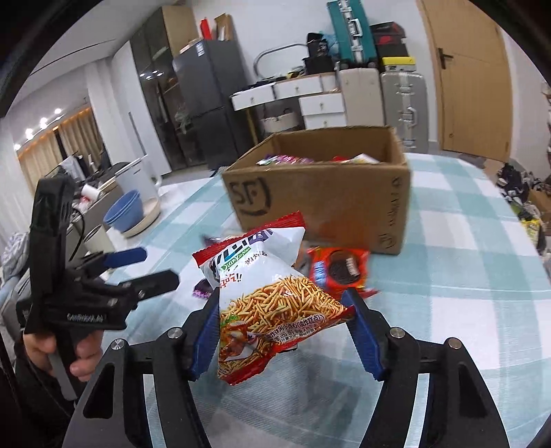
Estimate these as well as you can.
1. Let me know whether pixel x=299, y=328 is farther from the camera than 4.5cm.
Yes
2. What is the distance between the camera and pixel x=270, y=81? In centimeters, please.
Around 184.6cm
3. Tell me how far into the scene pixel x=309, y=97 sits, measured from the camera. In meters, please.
Around 1.749m
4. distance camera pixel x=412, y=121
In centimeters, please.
Around 154.8cm
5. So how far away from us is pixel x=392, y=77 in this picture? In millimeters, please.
Around 1356mm
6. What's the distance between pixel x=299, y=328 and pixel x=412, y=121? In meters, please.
Around 2.233m
